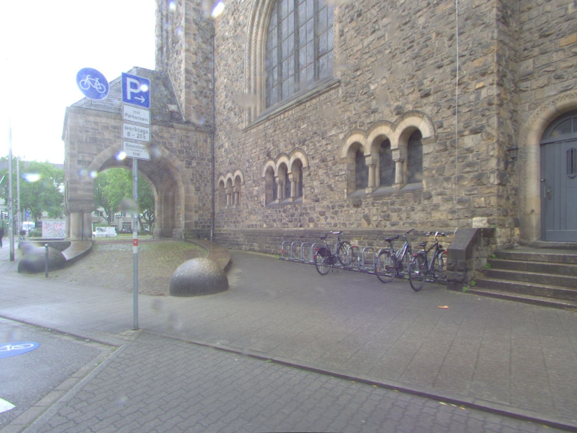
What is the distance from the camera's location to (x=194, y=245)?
711 inches

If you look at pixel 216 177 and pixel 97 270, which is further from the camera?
pixel 216 177

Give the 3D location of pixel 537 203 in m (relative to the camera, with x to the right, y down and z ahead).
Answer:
(5.61, -0.28, 7.83)

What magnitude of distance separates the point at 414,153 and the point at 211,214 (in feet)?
44.7

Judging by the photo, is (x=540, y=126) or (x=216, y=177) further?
(x=216, y=177)

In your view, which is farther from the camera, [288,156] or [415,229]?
[288,156]

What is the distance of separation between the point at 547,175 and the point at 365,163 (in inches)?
193

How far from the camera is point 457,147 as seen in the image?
820 centimetres

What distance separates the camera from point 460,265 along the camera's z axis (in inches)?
267

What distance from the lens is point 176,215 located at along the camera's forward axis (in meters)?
21.2

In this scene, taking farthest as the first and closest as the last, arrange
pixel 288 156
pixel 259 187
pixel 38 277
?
pixel 259 187
pixel 288 156
pixel 38 277

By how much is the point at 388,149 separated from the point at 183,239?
517 inches

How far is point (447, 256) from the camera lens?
6.96 metres

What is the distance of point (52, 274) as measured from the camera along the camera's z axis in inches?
425

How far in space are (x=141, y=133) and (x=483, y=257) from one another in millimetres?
6683

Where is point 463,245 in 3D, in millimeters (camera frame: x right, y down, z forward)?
(3459, 556, 6890)

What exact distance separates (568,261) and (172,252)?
44.4ft

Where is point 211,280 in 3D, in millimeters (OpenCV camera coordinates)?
(-1646, 1318, 7551)

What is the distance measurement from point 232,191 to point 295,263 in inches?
344

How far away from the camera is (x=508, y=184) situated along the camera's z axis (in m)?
7.68

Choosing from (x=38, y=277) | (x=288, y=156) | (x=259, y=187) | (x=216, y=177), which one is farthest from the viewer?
(x=216, y=177)

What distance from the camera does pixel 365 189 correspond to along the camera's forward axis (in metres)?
11.2

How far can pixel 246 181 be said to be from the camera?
1740 centimetres
